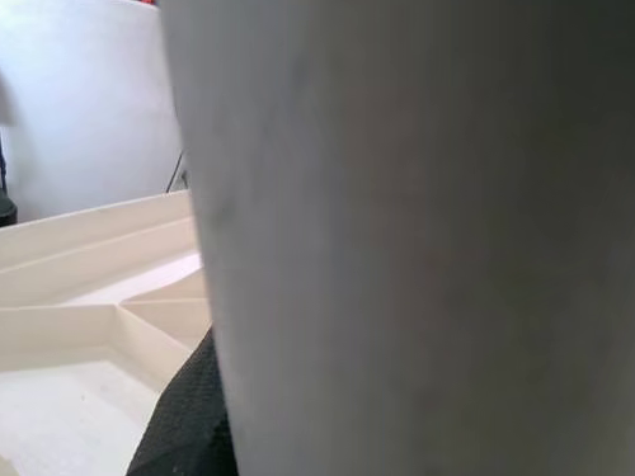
Of pixel (257, 26) and pixel (211, 420), the more remote from the camera is pixel (211, 420).
Along the camera's viewing axis, pixel (202, 61) is two inches out.
The depth of pixel (537, 311) is two inches.
In camera coordinates, pixel (511, 265) has a depth of two inches.
Between pixel (615, 222) and pixel (186, 458), the one lying at greater depth is pixel (186, 458).
